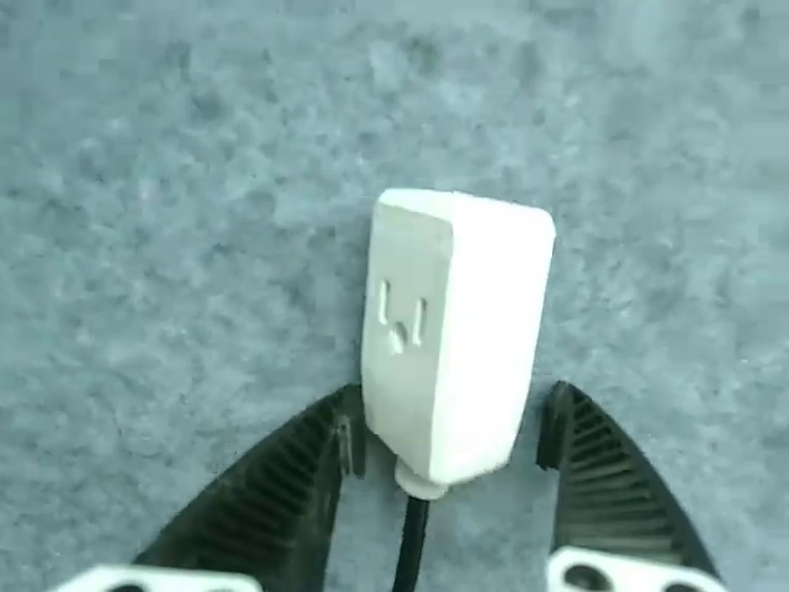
**Give the true size of the outlet socket near (x=459, y=316) along its longest axis. (in cm) Leave out the unit.**
5.9

**To pick up the outlet socket near (x=459, y=316), how wide is it across in cm? Leave out the unit.**
3.4

**I want to know how far the outlet socket near (x=459, y=316) is from the camera. (in cm) Leave out the unit.**
9.5

